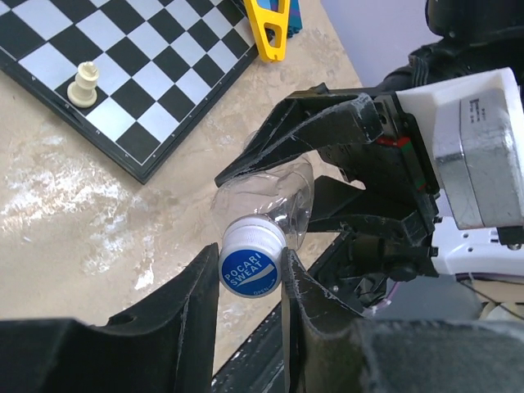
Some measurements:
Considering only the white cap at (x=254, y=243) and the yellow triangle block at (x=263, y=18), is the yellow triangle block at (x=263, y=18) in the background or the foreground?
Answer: The background.
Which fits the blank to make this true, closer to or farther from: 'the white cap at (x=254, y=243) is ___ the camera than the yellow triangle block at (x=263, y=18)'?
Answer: Closer to.
